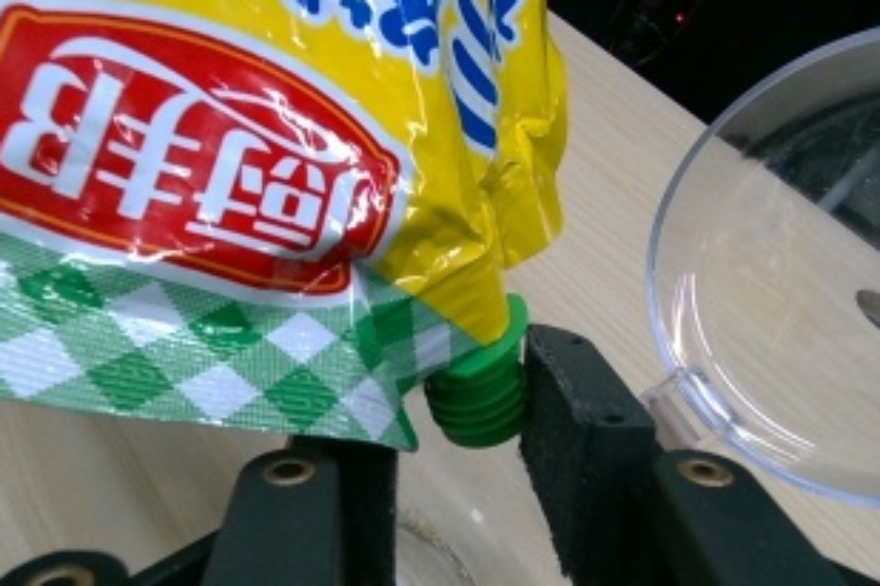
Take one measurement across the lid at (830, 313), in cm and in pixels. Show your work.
Actual size: about 7.8 cm
Endpoints: (830, 46), (830, 490)
Size in pixels = 490 - 46 = 444 px
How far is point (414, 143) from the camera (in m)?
0.081
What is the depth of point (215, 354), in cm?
6.3
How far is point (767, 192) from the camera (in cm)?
12.6
